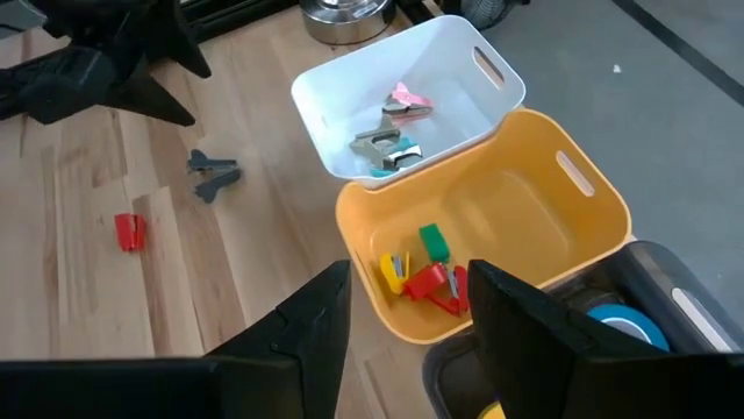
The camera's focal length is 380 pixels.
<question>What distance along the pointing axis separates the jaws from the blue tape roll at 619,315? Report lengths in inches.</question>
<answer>5.2 in</answer>
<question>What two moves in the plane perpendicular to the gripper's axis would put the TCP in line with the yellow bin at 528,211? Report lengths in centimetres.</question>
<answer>13.5 cm right, 7.6 cm down</answer>
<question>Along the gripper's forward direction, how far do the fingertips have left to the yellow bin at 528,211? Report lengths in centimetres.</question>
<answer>24.6 cm</answer>
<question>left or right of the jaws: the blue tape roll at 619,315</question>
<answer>Right</answer>
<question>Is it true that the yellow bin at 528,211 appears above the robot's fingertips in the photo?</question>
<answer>Yes</answer>
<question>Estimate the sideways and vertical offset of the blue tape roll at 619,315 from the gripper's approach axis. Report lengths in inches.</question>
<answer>6.5 in right, 4.5 in down</answer>
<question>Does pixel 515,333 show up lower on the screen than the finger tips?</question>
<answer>Yes</answer>
